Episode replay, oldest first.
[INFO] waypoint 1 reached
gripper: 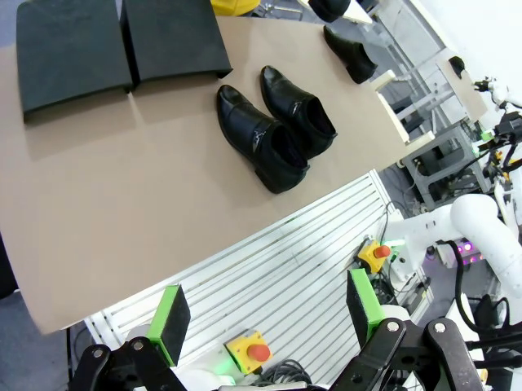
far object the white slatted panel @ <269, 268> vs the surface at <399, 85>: the surface at <399, 85>
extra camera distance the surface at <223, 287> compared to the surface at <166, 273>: 185 mm
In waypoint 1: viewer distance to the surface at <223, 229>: 554 mm
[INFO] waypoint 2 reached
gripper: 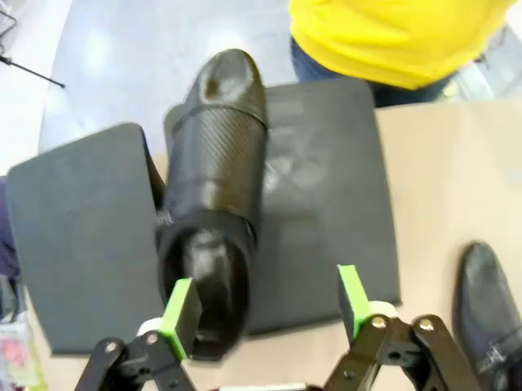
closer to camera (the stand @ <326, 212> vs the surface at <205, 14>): the stand @ <326, 212>
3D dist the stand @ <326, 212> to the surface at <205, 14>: 1776 mm
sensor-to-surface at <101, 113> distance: 1440 mm
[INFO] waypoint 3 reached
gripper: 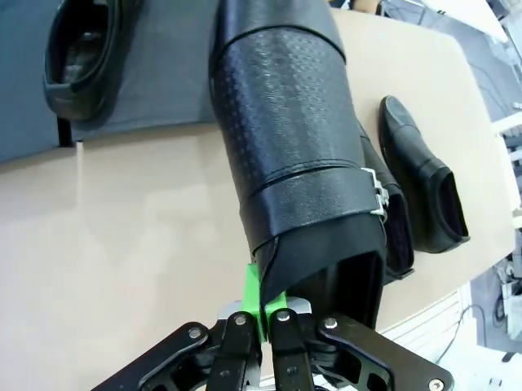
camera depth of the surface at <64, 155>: 332 mm
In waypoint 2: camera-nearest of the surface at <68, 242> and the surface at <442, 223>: the surface at <68, 242>
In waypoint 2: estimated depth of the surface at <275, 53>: 1457 mm
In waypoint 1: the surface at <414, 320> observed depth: 911 mm
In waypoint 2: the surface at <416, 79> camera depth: 411 mm
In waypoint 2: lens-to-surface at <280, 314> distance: 281 mm
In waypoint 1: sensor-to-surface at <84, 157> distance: 455 mm
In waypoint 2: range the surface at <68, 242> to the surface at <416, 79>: 542 mm
